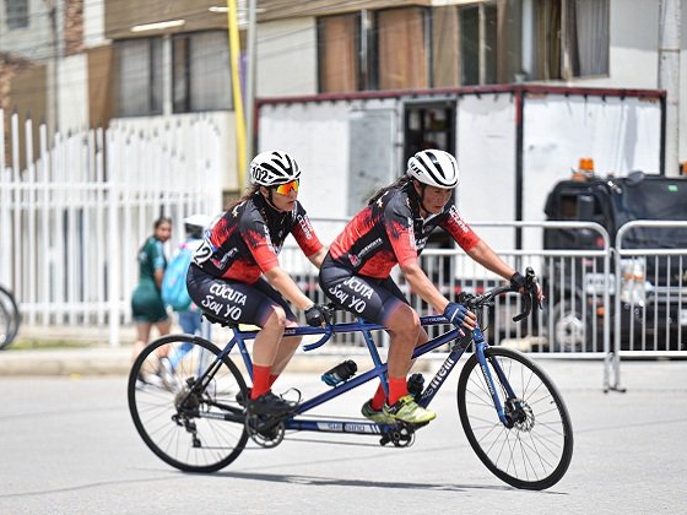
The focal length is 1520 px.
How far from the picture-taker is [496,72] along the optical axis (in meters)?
26.2

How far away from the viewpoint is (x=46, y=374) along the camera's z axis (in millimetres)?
16533

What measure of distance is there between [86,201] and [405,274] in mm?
11924

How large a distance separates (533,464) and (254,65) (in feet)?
60.2

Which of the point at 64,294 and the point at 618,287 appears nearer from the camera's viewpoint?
the point at 618,287

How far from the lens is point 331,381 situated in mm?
8696

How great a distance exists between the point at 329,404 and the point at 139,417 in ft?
11.6

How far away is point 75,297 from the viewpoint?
64.8 ft

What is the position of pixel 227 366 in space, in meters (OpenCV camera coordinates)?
(-0.69, 0.65, 9.10)

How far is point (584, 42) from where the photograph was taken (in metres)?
24.4

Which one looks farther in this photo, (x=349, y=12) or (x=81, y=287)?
(x=349, y=12)

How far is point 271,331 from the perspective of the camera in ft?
28.5

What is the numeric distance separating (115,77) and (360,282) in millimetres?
26156

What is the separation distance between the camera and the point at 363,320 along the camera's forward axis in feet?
28.2

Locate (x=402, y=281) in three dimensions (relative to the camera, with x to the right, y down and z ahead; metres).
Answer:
(0.66, 0.27, 16.87)

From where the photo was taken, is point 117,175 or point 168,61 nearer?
point 117,175

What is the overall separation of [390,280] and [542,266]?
5641mm

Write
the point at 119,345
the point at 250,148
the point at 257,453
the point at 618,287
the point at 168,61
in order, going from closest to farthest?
1. the point at 257,453
2. the point at 618,287
3. the point at 119,345
4. the point at 250,148
5. the point at 168,61

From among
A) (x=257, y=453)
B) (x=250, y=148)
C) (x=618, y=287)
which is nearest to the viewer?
(x=257, y=453)

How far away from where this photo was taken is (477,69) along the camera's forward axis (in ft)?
87.5

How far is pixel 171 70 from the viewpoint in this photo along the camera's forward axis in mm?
32958

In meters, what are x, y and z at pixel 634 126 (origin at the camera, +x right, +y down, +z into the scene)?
(3.80, -1.70, 19.81)

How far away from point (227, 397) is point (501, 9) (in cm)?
1757
